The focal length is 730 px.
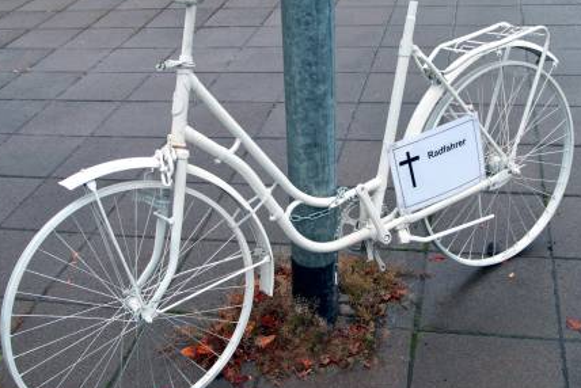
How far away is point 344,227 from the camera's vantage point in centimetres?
304

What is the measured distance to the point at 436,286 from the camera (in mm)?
3093

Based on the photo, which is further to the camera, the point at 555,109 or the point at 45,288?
the point at 555,109

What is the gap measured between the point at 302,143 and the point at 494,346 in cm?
108

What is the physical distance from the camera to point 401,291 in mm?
3056

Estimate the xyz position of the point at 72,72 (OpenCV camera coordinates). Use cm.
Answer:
(-164, -92, 559)

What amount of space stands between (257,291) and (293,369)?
418 millimetres

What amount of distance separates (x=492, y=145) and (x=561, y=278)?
66 centimetres

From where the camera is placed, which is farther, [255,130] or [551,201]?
[255,130]

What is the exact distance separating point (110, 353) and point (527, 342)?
1.61 meters

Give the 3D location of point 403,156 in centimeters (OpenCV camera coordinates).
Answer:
(41, -13, 262)

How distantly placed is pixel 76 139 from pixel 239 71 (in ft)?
4.36

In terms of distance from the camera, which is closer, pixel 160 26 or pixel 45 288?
pixel 45 288

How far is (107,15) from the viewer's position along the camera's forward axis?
6784 mm

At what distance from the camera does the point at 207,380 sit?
262 centimetres

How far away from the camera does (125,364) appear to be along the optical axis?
2.82m

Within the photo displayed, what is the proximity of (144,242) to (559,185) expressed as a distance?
77.4 inches

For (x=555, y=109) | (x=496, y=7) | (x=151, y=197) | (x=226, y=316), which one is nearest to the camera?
(x=151, y=197)

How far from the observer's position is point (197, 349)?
2837 millimetres

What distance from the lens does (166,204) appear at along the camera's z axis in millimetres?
2344

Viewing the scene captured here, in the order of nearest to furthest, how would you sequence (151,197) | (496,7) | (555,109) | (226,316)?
(151,197)
(226,316)
(555,109)
(496,7)

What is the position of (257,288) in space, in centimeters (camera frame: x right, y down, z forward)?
(-14, 39, 303)

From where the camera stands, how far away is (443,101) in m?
2.73
